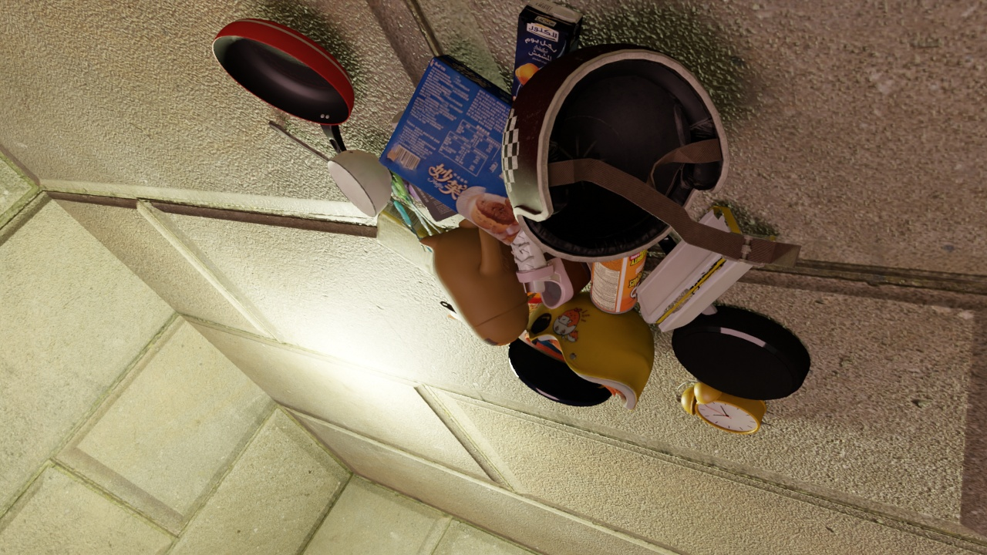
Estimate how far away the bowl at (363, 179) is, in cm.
113.1
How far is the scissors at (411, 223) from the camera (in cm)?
117.6
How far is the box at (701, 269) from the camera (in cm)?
93.9
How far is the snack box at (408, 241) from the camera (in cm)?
129.0
